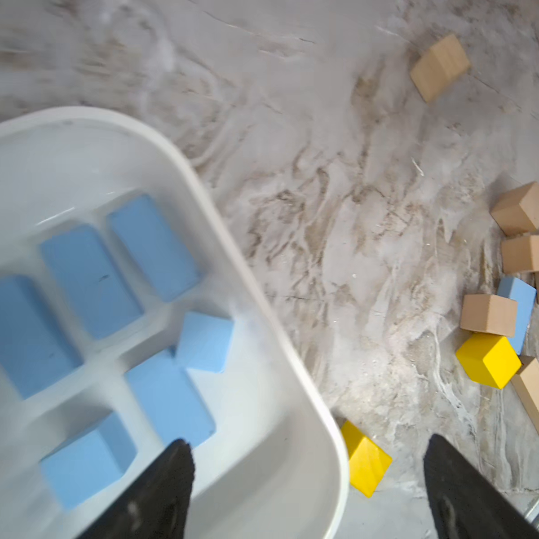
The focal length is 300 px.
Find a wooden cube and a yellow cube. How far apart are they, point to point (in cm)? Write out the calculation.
Wooden cube: pixel (444, 62), depth ≈ 24.6 cm
Yellow cube: pixel (486, 356), depth ≈ 24.1 cm
Difference in the image plane ≈ 22.5 cm
Depth difference = 24.6 − 24.1 = 0.5 cm
Distance = √(difference in the image plane² + depth difference²) = √(22.5² + 0.5²) = 22.5 cm
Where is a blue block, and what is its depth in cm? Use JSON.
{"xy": [13, 320], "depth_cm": 16.7}
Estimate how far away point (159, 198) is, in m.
0.205
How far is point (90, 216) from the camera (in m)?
0.192
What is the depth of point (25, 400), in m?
0.177
